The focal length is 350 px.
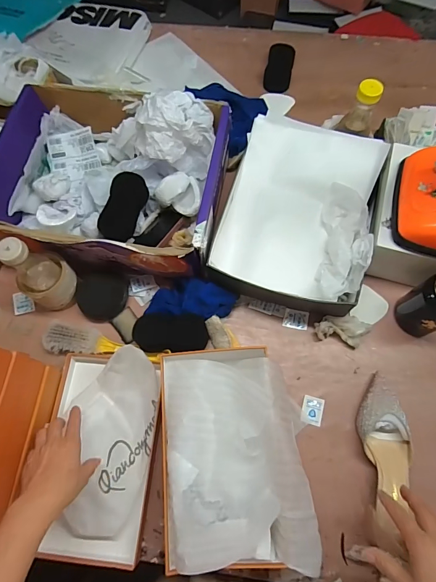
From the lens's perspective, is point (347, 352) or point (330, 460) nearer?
point (330, 460)

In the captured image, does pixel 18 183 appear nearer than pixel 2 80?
Yes

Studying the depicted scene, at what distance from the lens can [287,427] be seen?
0.53 meters

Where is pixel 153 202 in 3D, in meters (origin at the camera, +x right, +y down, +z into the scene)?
(-0.127, -0.174, 0.693)

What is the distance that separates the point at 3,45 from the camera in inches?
30.77

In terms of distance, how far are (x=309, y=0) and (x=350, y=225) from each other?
73.59 inches

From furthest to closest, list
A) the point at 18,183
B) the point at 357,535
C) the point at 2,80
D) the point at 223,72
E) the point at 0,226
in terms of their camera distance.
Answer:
1. the point at 223,72
2. the point at 2,80
3. the point at 18,183
4. the point at 0,226
5. the point at 357,535

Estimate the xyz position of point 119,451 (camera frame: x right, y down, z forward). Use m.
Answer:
(-0.155, 0.253, 0.556)

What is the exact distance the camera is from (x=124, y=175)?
25.54 inches

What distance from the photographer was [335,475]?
1.844ft

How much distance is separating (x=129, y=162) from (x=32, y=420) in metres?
0.47

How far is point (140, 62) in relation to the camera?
87.4 centimetres

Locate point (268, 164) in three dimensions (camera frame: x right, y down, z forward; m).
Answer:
(0.096, -0.240, 0.673)

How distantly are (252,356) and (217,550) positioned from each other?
0.26 metres

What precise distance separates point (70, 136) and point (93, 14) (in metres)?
0.44

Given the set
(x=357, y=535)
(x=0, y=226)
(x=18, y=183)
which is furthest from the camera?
(x=18, y=183)

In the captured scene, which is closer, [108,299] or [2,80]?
[108,299]

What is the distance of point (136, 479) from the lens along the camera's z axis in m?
0.54

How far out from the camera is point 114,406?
1.953 ft

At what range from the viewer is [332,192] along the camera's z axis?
0.64 meters

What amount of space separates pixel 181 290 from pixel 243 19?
190.2 cm

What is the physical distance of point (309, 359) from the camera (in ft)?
2.07

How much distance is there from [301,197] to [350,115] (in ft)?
0.56
